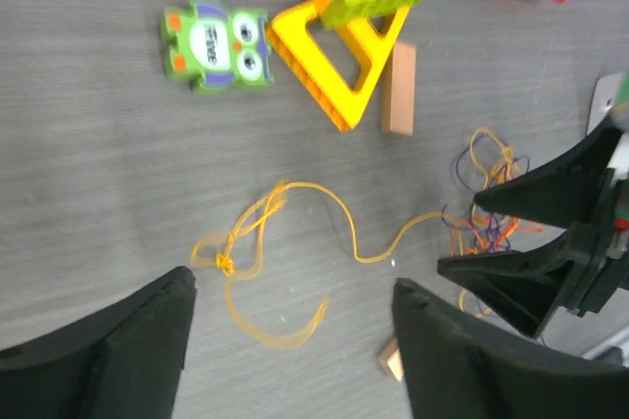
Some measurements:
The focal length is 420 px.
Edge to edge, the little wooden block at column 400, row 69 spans 0.03 meters.
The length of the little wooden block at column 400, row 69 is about 0.08 meters.
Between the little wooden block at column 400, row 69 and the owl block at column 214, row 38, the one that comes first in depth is the owl block.
